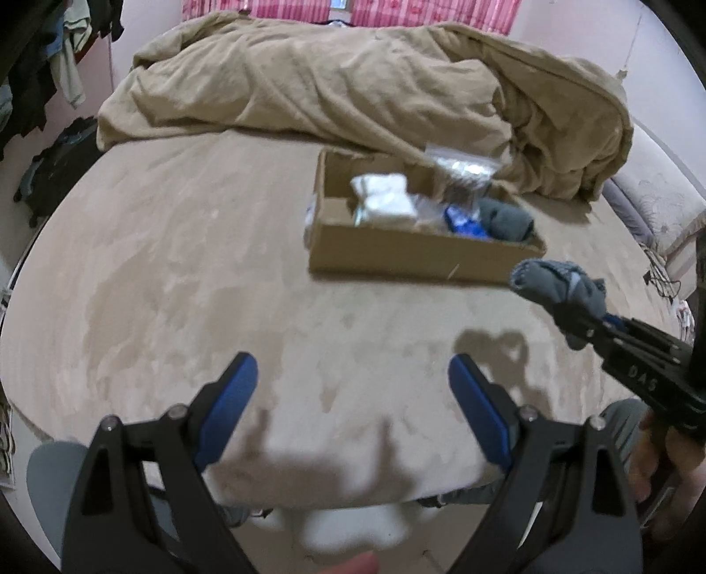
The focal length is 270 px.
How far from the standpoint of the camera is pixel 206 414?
7.0 cm

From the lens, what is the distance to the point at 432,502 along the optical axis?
47.0cm

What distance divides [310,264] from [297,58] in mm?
364

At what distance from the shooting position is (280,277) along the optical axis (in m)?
0.242

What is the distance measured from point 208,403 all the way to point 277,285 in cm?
16.7

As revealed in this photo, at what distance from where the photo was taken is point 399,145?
0.388 meters

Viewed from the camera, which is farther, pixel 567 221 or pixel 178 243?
pixel 567 221

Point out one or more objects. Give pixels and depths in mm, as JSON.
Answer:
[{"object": "rumpled beige duvet", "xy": [353, 79], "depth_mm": 335}, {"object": "shallow brown cardboard box", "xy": [415, 256], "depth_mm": 237}]

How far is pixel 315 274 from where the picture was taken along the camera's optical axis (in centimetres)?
25.0

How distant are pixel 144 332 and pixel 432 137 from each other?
46.4cm

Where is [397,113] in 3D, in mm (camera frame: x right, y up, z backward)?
(74, 269, -357)

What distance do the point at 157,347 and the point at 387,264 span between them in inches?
8.66

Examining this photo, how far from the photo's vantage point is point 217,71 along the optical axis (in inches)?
12.06

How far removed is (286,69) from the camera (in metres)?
0.325

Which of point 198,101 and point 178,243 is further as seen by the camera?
point 198,101

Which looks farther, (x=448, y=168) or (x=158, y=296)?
(x=448, y=168)

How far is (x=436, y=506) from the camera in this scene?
1.522ft

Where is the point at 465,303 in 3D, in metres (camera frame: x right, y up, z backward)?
(0.120, -0.019, -0.264)
